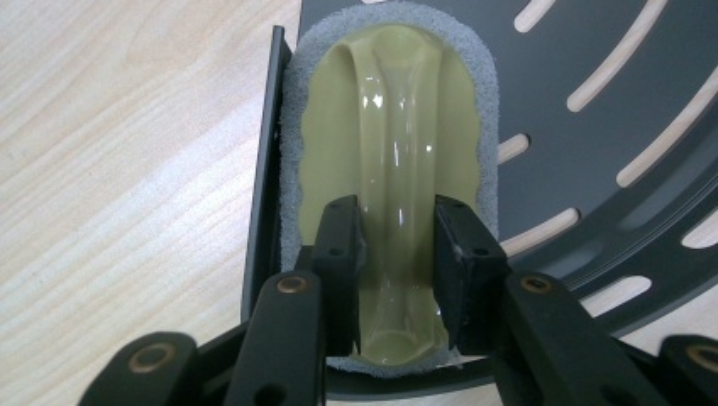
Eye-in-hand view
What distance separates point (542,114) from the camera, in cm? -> 15.7 centimeters
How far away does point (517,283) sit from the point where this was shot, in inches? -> 2.8 inches
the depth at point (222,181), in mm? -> 160 millimeters
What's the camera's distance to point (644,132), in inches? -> 6.2 inches
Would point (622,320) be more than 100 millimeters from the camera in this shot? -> yes
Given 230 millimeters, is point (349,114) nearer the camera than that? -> yes
